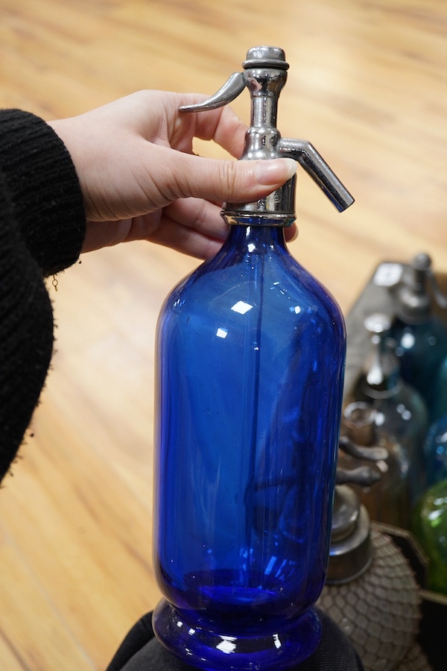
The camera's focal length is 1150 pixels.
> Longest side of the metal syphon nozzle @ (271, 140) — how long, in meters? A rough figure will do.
0.10
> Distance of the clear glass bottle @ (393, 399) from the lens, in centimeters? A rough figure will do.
107
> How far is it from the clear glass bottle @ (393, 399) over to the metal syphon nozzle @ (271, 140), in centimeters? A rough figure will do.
47
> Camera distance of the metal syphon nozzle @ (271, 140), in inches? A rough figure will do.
26
